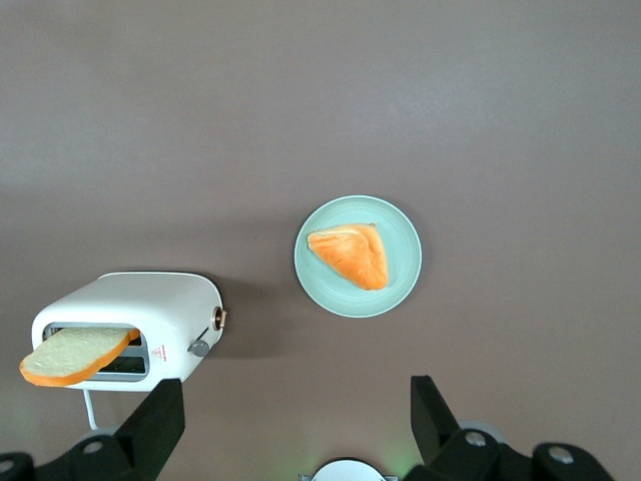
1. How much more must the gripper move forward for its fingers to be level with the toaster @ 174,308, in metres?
The toaster @ 174,308 is 0.369 m ahead.
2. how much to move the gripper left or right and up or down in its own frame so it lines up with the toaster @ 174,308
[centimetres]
Go 20.0 cm left and 8.7 cm down.
